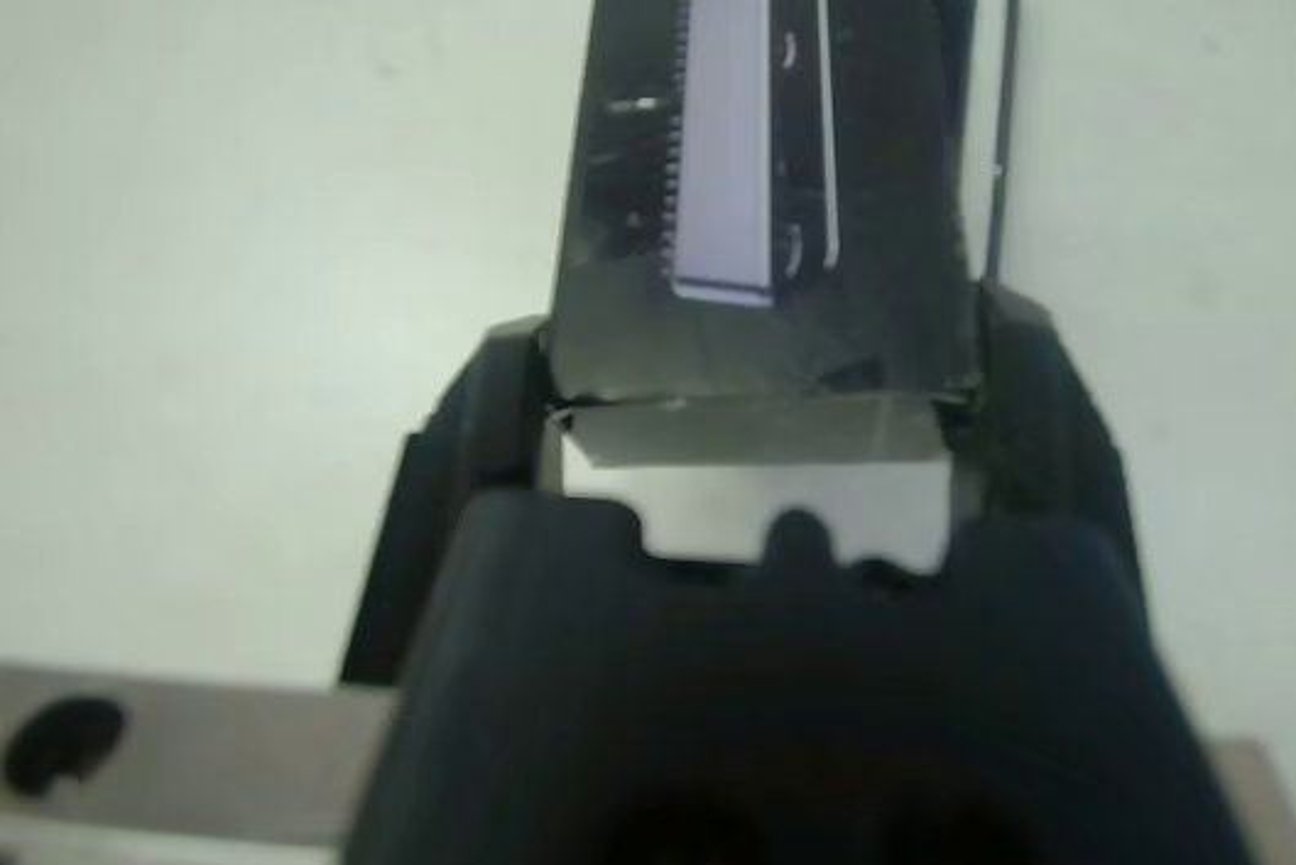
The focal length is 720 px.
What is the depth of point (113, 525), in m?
0.159
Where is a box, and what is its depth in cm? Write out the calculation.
Pixel: (765, 297)
Opposite edges: (571, 172), (947, 140)
Span in pixels = sqrt((947 - 571)^2 + (172 - 140)^2) = 377 px
True span: about 5.1 cm
Distance from the camera = focal length * true span / span in pixels = 720 * 5.1 / 377 = 9.7 cm
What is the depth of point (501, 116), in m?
0.193
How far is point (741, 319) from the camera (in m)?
0.089
